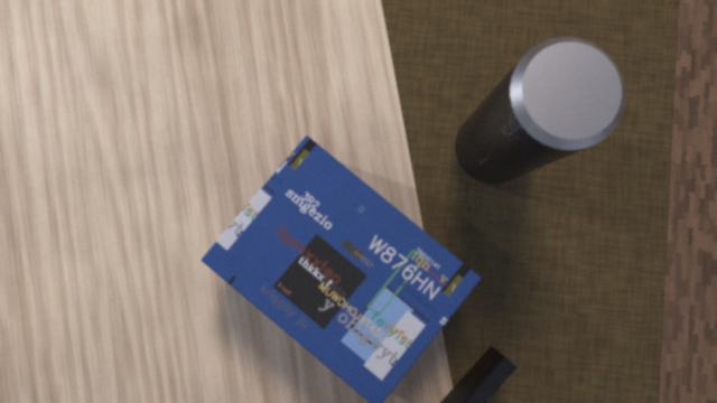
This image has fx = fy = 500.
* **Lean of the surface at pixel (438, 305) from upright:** 90°
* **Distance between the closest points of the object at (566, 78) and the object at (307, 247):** 5.6 cm
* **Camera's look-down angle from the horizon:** 85°
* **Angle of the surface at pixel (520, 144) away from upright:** 0°
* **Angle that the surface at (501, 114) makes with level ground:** 90°
